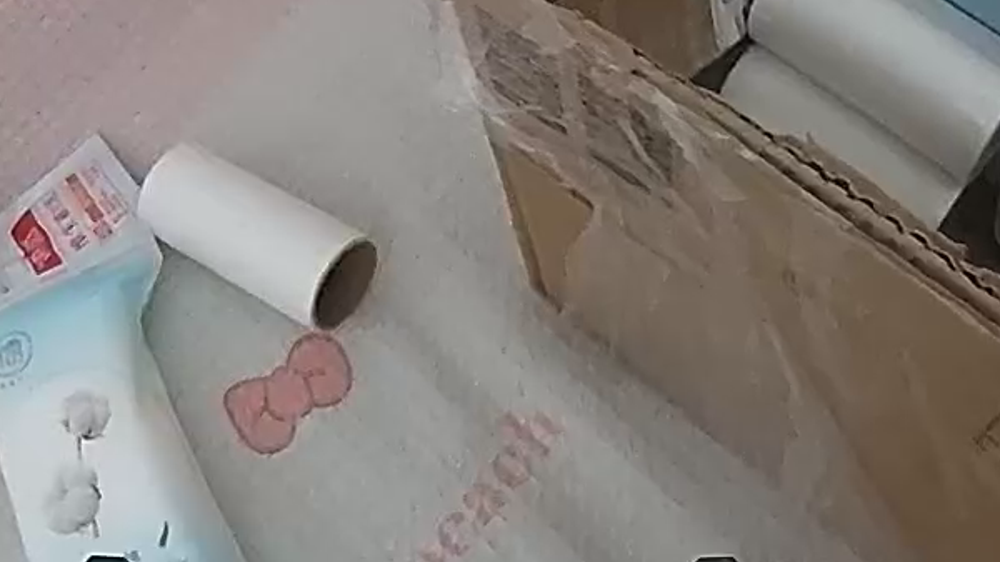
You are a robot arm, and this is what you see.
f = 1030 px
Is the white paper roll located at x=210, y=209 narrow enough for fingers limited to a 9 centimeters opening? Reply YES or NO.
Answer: YES
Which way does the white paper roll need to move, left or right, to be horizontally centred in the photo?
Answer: Right
